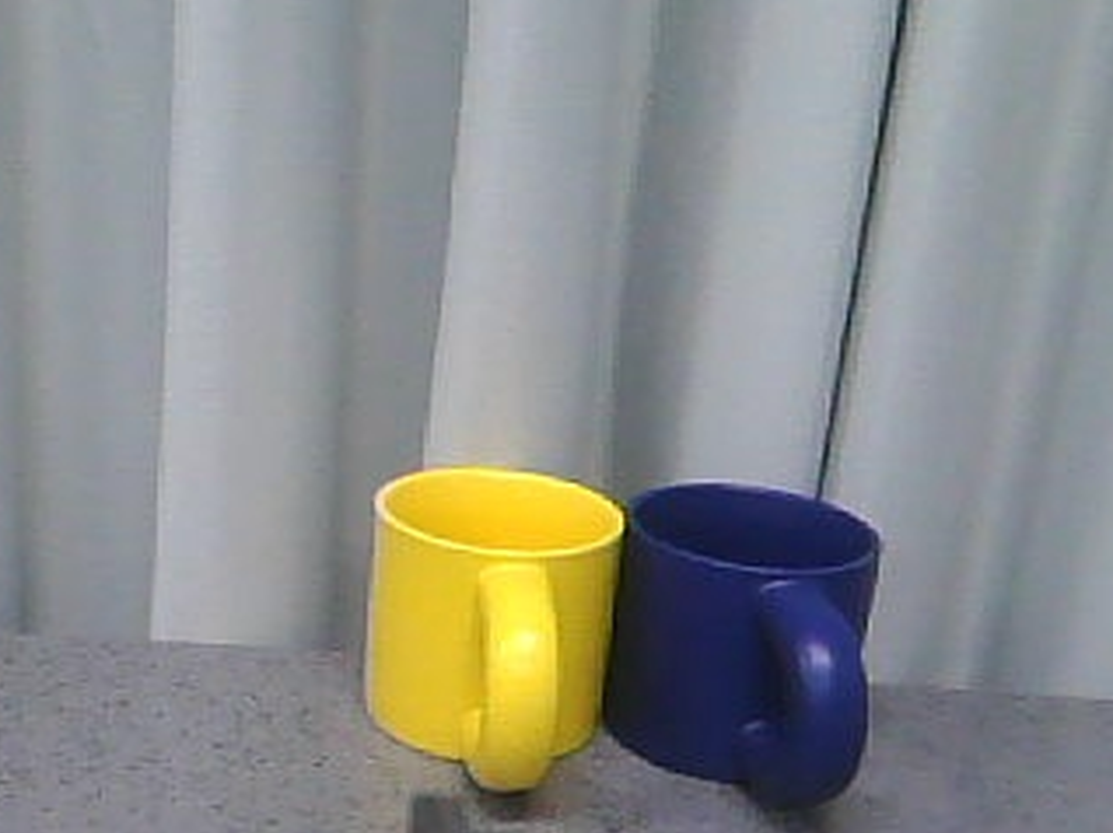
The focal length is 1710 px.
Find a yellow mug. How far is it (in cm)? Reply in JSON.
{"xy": [491, 561], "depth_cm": 57.2}
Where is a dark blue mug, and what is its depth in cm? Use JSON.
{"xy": [740, 607], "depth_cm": 57.4}
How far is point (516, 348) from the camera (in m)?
0.641
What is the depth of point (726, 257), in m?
0.630
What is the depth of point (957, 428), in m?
0.652
